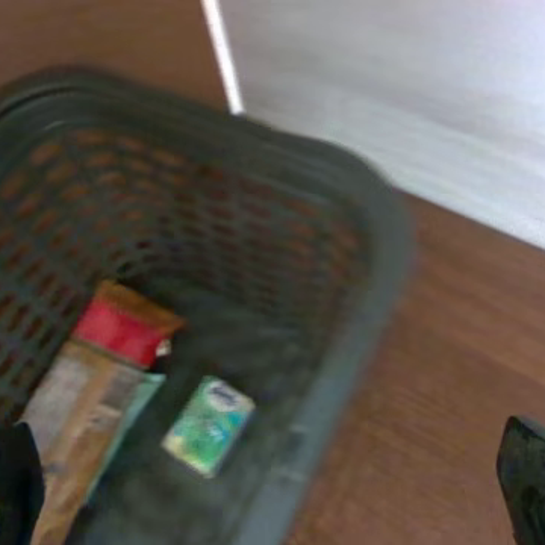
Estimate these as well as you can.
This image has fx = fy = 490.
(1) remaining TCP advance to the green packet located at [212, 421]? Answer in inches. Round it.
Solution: 11 in
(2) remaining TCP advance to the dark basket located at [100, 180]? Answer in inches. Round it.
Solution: 13 in
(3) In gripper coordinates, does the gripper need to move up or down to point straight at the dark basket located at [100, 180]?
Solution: down
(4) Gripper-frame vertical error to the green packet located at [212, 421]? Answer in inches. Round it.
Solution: down by 10 in
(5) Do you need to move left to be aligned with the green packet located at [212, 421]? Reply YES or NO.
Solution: YES
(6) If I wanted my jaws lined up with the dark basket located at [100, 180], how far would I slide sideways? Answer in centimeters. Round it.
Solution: left by 14 cm
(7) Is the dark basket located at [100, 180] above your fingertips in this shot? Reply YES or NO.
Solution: YES
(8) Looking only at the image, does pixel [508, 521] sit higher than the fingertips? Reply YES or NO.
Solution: NO
